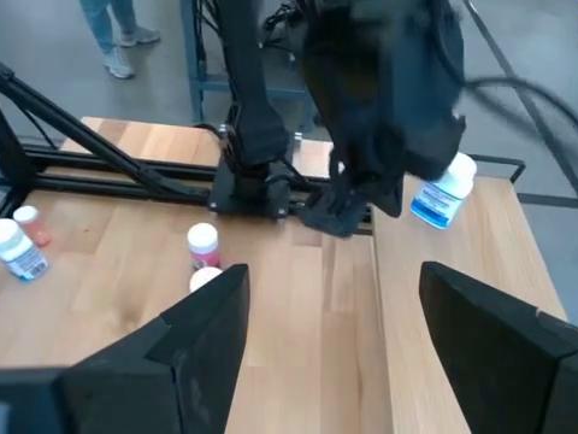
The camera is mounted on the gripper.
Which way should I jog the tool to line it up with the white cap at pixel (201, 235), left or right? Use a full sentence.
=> In this image, the white cap at pixel (201, 235) sits on the gripper's left.
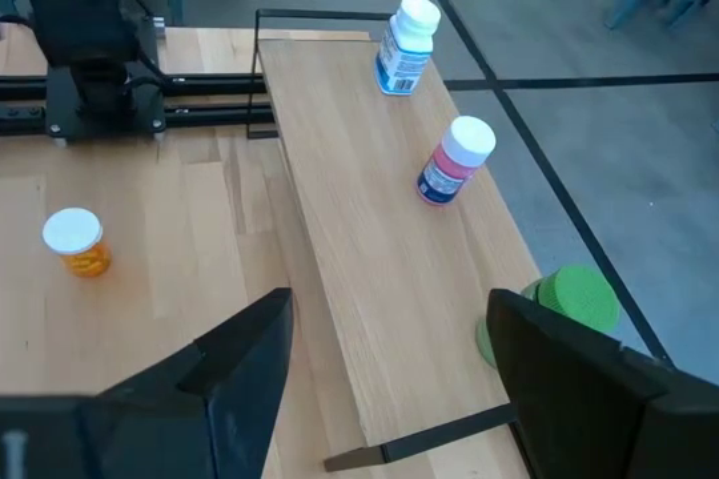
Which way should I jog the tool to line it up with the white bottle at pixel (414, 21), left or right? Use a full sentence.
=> In this image, the white bottle at pixel (414, 21) sits on the gripper's right.
